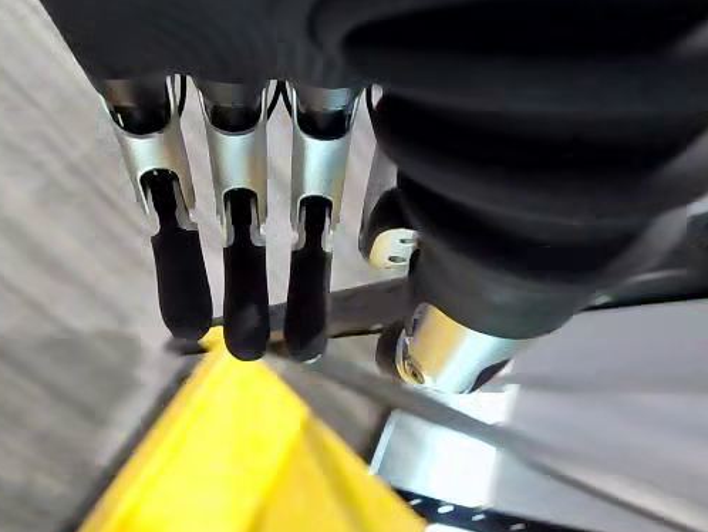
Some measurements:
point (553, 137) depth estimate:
6.1 centimetres
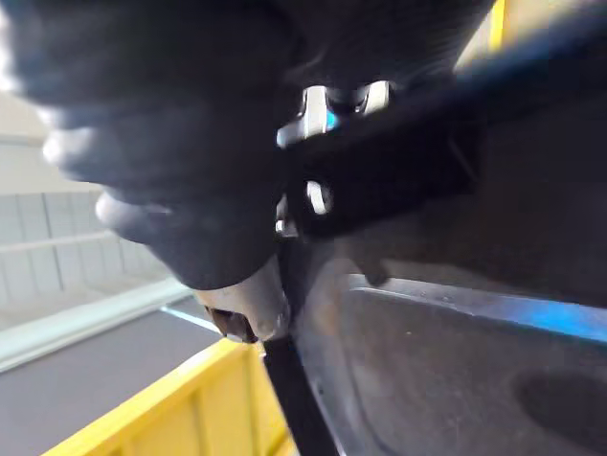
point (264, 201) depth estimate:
6.1 centimetres
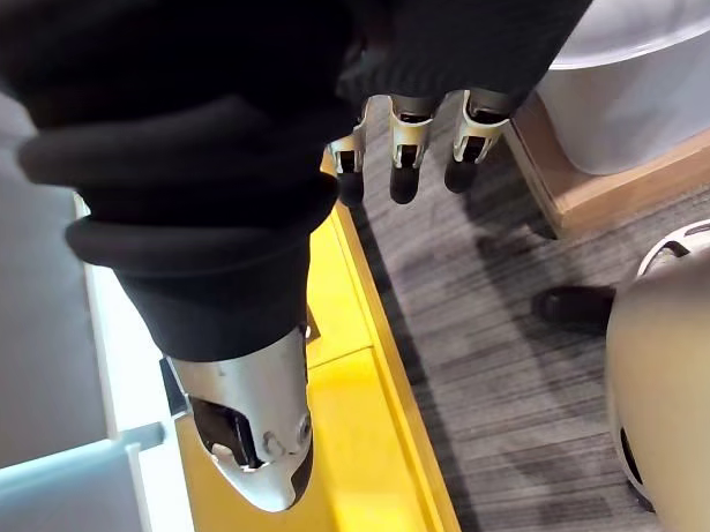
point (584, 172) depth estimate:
37.7 centimetres
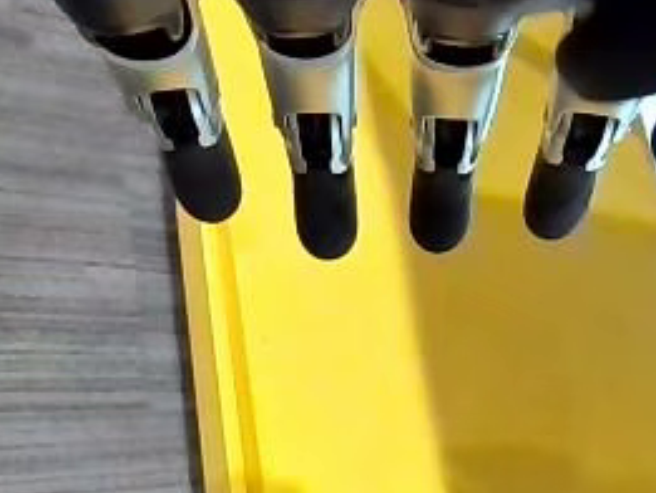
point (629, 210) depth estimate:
62.3 centimetres
